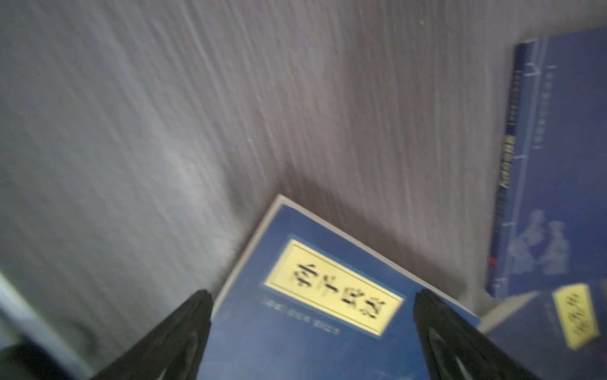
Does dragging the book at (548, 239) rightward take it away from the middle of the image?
Yes
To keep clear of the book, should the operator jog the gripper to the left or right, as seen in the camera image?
Left
